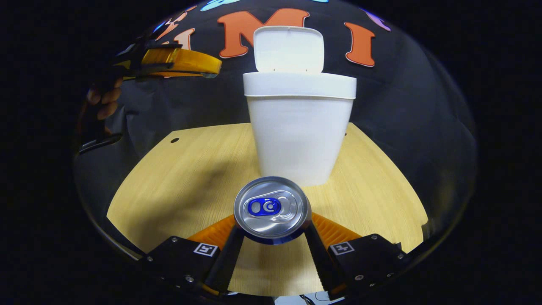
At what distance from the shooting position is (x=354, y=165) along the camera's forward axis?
37.6 centimetres

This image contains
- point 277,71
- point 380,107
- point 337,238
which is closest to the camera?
point 337,238

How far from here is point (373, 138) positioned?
1.982ft

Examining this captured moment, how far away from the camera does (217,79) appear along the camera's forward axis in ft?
1.55

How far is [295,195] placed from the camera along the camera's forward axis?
11.4 cm

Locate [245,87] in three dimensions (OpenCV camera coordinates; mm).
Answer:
(-45, -133, 202)

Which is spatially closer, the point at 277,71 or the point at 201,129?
the point at 277,71

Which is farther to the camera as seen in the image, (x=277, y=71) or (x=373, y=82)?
(x=373, y=82)

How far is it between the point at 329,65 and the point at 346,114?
1.303ft

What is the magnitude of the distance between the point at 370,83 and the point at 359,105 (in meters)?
0.15

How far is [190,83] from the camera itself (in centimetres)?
47.0

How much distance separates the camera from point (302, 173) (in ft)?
1.03

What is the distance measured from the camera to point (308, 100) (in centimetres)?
19.5

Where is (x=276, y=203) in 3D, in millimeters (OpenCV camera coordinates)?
(4, 46, 110)

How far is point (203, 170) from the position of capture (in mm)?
403

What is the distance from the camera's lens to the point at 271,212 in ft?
0.35

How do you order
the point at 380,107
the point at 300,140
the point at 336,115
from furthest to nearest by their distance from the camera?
the point at 380,107, the point at 300,140, the point at 336,115

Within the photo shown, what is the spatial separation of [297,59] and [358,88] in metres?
0.37

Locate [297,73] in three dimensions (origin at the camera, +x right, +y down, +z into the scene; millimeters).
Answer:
(39, -141, 166)

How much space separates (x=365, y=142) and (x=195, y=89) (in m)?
0.83

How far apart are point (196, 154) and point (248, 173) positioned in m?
0.26

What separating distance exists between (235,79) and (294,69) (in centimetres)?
29.2

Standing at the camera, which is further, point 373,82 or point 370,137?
point 370,137
